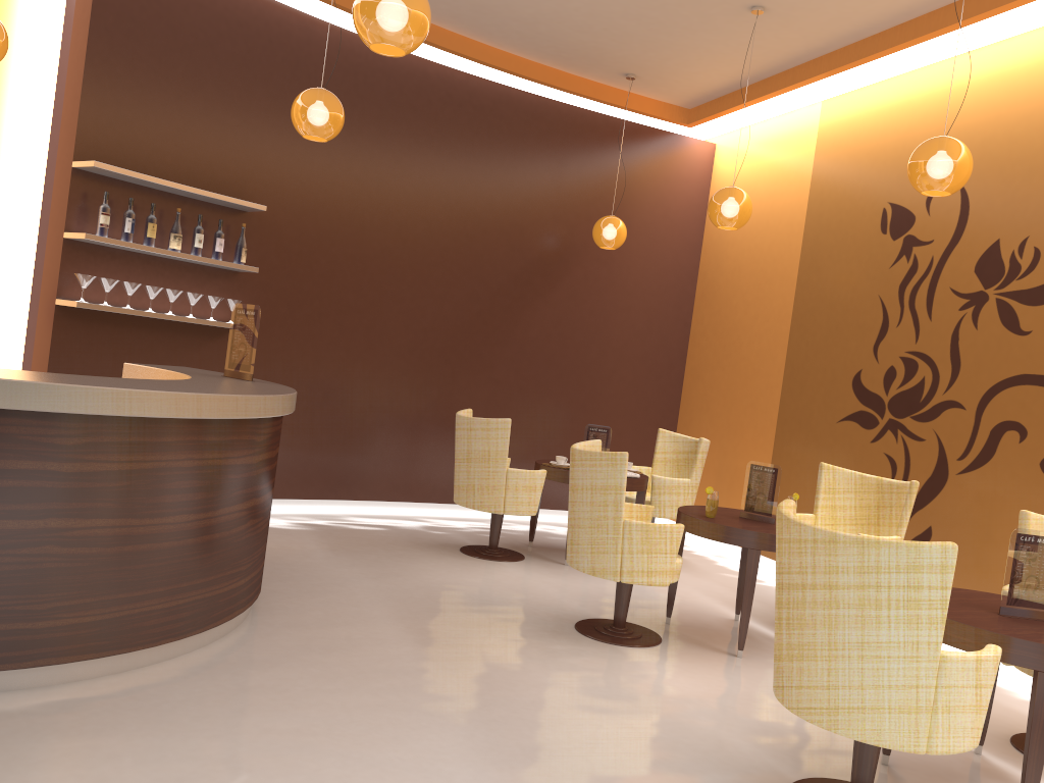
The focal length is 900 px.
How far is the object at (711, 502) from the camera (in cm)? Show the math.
Edge pixels: (712, 487), (711, 518)
Physical size ≈ 17.5 cm
Apparent size = √((712 - 711)² + (518 - 487)²) = 31 px
Depth = focal length × physical size / apparent size = 900 × 17.5 / 31 = 508.1 cm
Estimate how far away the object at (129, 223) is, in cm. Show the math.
Edge pixels: (132, 197), (127, 241)
Physical size ≈ 28.6 cm
Apparent size = √((132 - 127)² + (241 - 197)²) = 44 px
Depth = focal length × physical size / apparent size = 900 × 28.6 / 44 = 585.0 cm
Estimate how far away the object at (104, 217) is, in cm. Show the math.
Edge pixels: (107, 191), (102, 236)
Physical size ≈ 28.8 cm
Apparent size = √((107 - 102)² + (236 - 191)²) = 45 px
Depth = focal length × physical size / apparent size = 900 × 28.8 / 45 = 576.0 cm
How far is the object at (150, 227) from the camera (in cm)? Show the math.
Edge pixels: (154, 203), (148, 246)
Physical size ≈ 28.6 cm
Apparent size = √((154 - 148)² + (246 - 203)²) = 43 px
Depth = focal length × physical size / apparent size = 900 × 28.6 / 43 = 598.6 cm
